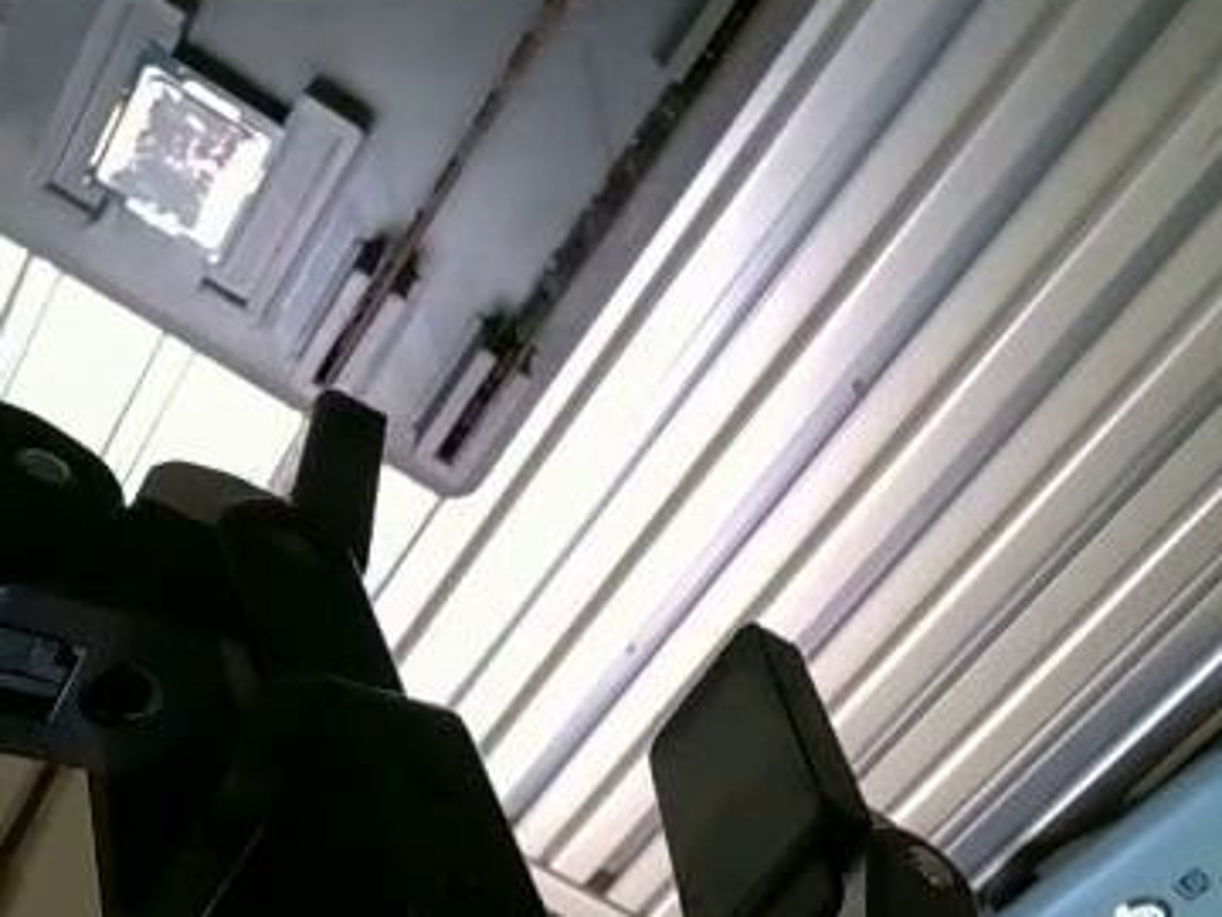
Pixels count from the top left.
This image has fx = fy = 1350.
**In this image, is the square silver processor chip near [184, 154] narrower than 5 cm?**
yep

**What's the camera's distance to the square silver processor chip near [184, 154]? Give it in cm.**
Its depth is about 31.6 cm.

